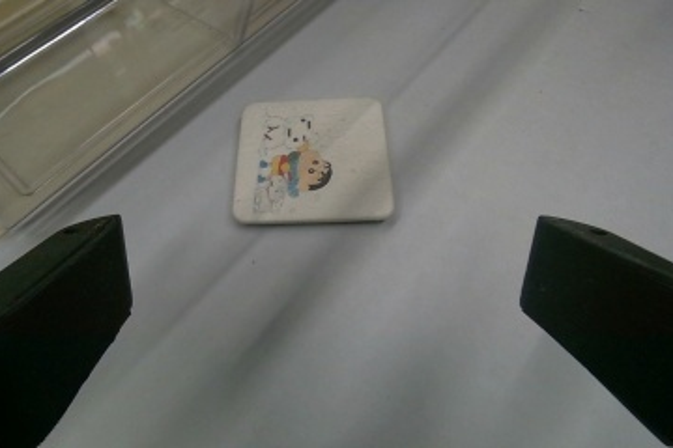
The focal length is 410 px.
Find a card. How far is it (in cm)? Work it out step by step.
Pixel: (313, 172)
Endpoints: (238, 164), (387, 158)
Apparent span = sqrt((387 - 238)^2 + (164 - 158)^2) = 149 px
True span ≈ 5.9 cm
Distance from the camera = focal length * true span / apparent span = 410 * 5.9 / 149 = 16.2 cm
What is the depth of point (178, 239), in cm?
15.1
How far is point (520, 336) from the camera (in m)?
0.125
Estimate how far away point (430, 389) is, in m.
0.120
